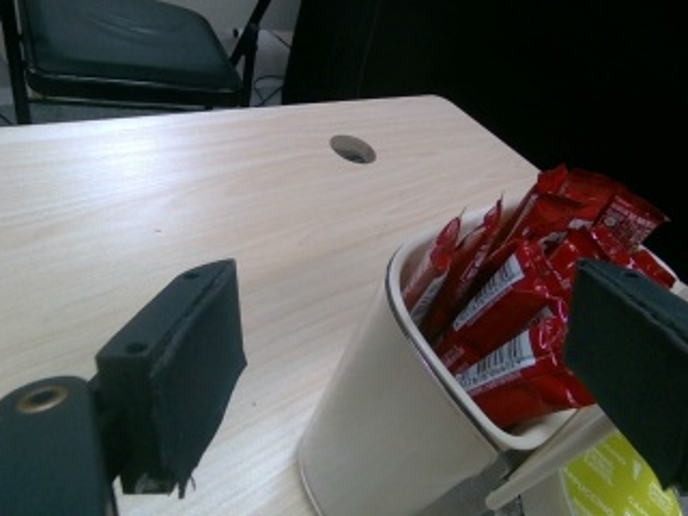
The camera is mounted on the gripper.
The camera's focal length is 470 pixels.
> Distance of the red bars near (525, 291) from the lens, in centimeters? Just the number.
15.1
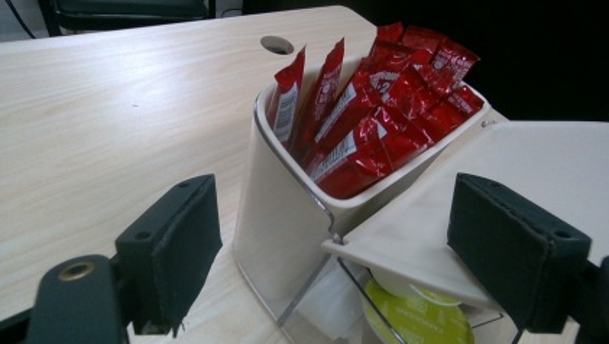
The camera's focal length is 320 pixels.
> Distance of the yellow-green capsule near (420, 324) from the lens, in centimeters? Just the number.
14.3
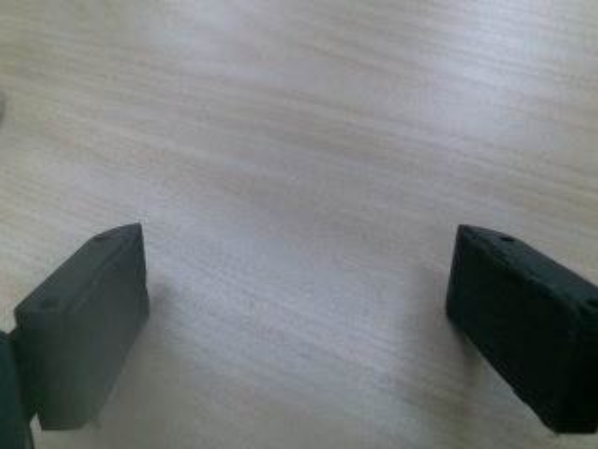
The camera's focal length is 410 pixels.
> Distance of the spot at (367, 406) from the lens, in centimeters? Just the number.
10.4
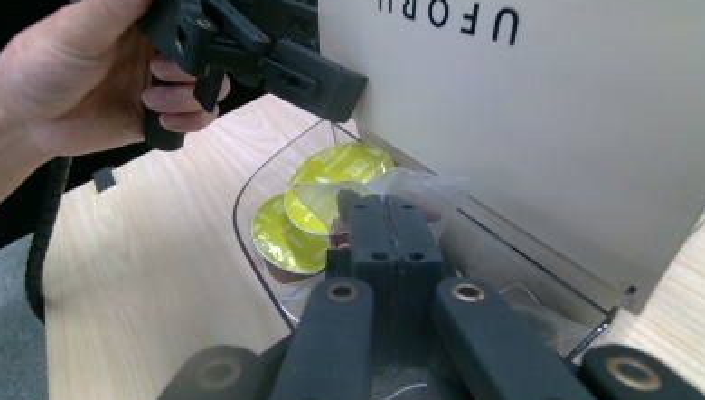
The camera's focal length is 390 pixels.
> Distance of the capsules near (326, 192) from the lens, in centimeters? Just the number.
13.5
